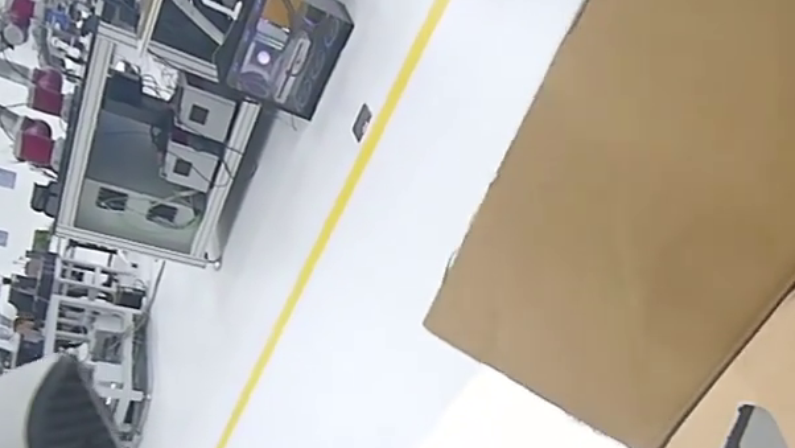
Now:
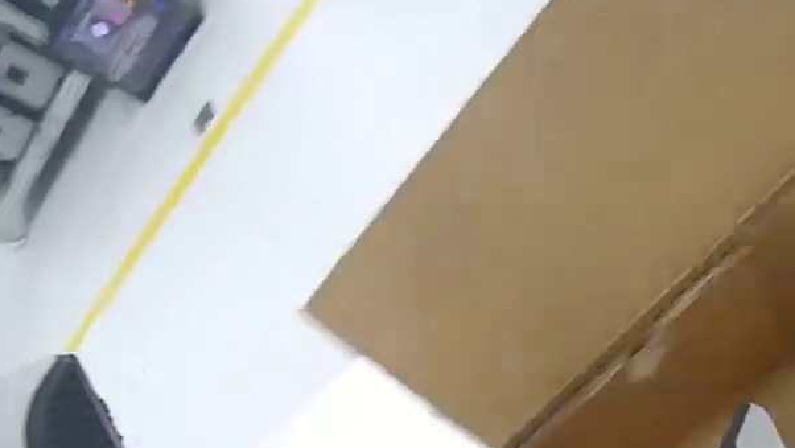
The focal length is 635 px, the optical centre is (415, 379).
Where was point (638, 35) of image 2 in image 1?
out of view
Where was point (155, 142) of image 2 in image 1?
[320, 154]
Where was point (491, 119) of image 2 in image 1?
[586, 45]
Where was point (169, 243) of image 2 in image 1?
[340, 248]
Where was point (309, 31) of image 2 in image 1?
[451, 17]
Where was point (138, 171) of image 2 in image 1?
[307, 184]
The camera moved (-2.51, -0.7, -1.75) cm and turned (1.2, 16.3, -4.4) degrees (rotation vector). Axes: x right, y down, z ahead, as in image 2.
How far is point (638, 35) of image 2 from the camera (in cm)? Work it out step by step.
In image 1: out of view, so can't triangulate
Estimated depth ≈ 22.7 cm
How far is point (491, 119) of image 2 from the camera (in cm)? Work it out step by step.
In image 1: (586, 45)
Lens distortion: small
Without the rotation = (586, 45) rotated by (-1.2, -16.3, 4.4) degrees = (424, 81)
Shift in x = 424 − 491 = -67 px
Pixels from centre = 424 − 415 = 9 px
Depth = (focal length × move right − pixels from centre × move ahead) / shift = (635 × (-2.51) − 9 × (-1.75)) / (-67) = (-1593.85 − (-15.75)) / (-67) = -1578.1 / (-67) = 23.6 cm
